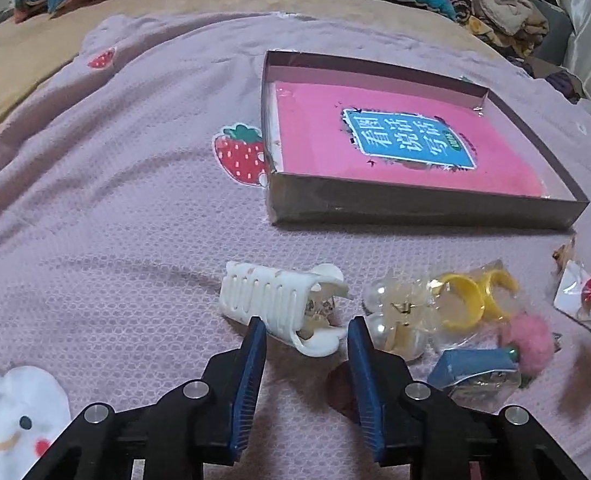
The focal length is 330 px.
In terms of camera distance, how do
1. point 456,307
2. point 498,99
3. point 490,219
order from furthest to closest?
1. point 498,99
2. point 490,219
3. point 456,307

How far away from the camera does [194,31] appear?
0.43 m

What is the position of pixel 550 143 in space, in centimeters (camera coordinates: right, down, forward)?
(37.3, -14.6, 37.2)

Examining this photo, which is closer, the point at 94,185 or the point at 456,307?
the point at 456,307

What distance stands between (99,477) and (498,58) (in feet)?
3.41

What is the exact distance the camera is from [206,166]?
238 millimetres

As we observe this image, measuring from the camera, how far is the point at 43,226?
0.20 metres

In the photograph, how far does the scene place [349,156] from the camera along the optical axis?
0.27 m

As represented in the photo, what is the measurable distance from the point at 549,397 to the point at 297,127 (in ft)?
0.96

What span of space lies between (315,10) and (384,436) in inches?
33.30

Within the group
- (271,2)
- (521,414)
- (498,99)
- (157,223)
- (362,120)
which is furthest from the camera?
(271,2)

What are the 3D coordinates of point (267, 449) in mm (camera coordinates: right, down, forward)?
(-13, 95, 129)

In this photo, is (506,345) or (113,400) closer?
(113,400)

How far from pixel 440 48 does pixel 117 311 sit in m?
0.72

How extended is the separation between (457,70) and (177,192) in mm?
528

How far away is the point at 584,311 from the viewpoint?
0.19 metres

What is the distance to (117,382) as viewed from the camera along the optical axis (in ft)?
0.45

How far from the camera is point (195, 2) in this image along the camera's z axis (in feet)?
2.18

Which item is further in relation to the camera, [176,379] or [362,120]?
[362,120]

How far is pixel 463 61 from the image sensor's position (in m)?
0.54

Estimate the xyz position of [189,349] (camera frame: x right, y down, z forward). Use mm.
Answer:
(-52, 53, 150)

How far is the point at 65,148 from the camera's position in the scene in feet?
0.76

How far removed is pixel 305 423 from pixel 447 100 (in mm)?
413
